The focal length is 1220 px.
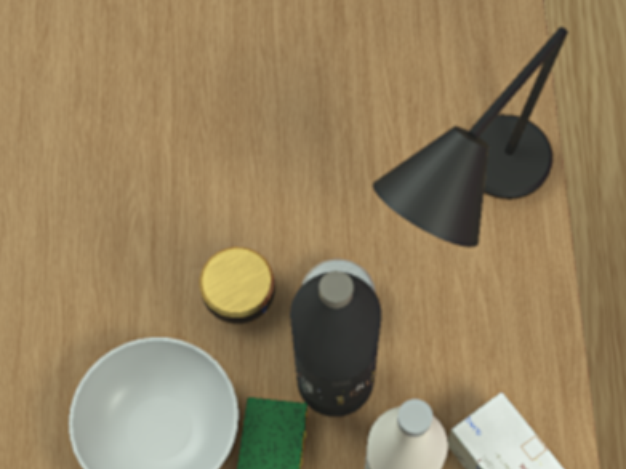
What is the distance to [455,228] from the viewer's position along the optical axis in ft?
3.86

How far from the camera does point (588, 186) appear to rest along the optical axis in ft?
7.68

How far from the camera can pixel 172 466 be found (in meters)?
1.34

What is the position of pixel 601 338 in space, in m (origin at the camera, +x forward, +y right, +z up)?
(2.225, 0.530, -0.191)

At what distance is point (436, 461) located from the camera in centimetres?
114.3

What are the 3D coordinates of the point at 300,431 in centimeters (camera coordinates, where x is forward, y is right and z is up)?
(133.4, -1.4, -21.6)

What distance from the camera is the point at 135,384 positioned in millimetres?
1372

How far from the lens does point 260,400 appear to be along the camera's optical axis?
1347 millimetres

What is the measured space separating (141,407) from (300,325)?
0.30 m

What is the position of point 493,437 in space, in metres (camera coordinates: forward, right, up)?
(1.281, 0.191, -0.215)

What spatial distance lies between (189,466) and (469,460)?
1.003 ft

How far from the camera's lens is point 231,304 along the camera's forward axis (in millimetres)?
1379

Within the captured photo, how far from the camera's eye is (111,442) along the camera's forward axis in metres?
1.35

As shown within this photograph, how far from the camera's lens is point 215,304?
138.0 centimetres
